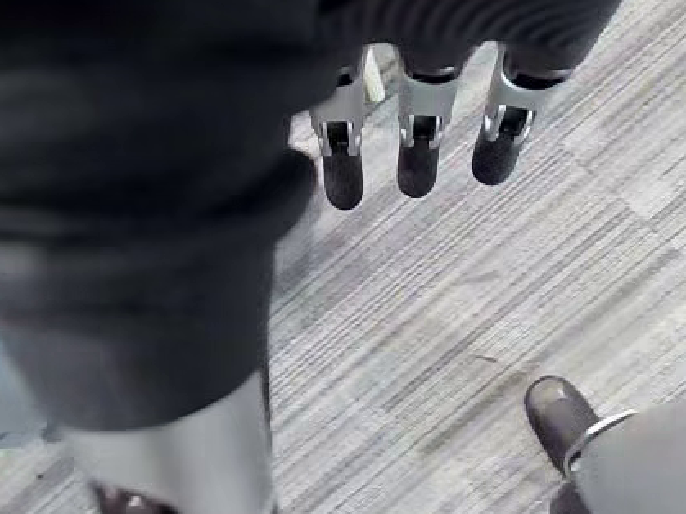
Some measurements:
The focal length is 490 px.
### How far off is pixel column 488, row 17 from whoever took this picture? Give it in centimeters. Number only.
8.0

### How far off is pixel column 249, row 13 from whoever took this picture? Give it in centimeters. Number only.
4.9

### How far off is pixel column 562, row 107 from whoever took this picture? Give it in centimeters. Number only.
60.2

### How far off is pixel column 564, row 10 from whoever took this picture? Give it in centimeters. Number only.
7.8

### How far off is pixel column 501, row 135 from whoever took this picture? Give it in centimeters. Number only.
16.3

### How far off is pixel column 351, row 316 from whoever took this picture? Give it in centimeters. Number only.
64.7

### Say the depth of pixel column 537, row 491. Give it in centimeters. Number only.
52.8

